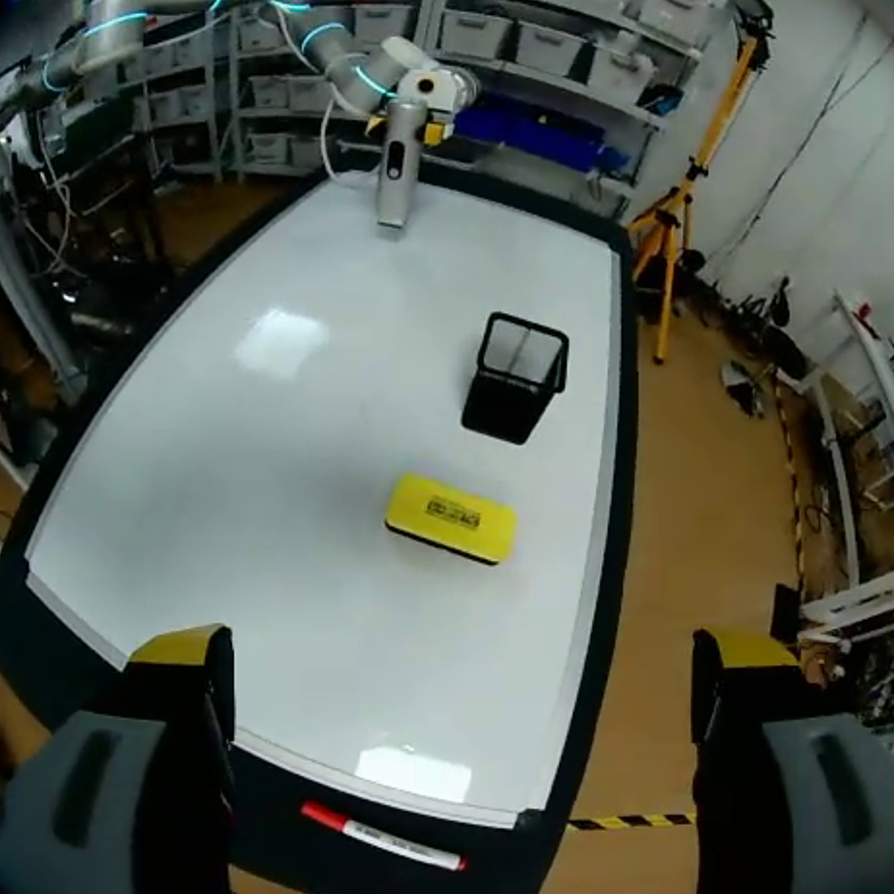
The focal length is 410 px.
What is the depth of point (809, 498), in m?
1.573
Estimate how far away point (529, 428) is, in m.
0.395
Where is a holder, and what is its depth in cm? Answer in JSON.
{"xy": [513, 380], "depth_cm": 33.9}
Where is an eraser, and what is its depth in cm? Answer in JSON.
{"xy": [447, 517], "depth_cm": 34.3}
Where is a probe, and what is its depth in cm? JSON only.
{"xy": [391, 184], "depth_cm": 44.1}
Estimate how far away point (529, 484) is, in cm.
40.3
